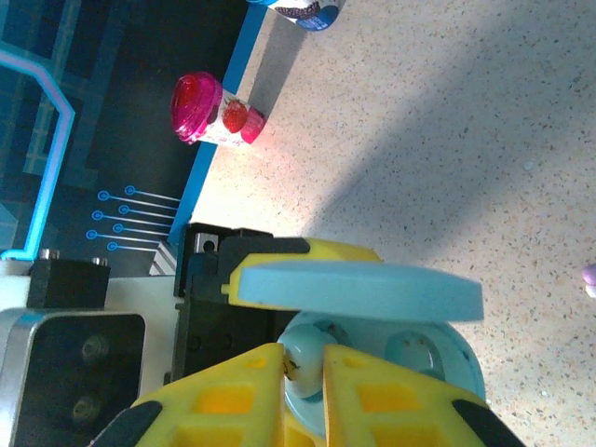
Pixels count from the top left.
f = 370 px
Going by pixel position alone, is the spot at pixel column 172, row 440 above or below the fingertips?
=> below
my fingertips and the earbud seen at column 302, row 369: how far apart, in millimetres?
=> about 2 millimetres
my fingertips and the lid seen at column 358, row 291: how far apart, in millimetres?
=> about 35 millimetres
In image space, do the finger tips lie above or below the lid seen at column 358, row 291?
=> below
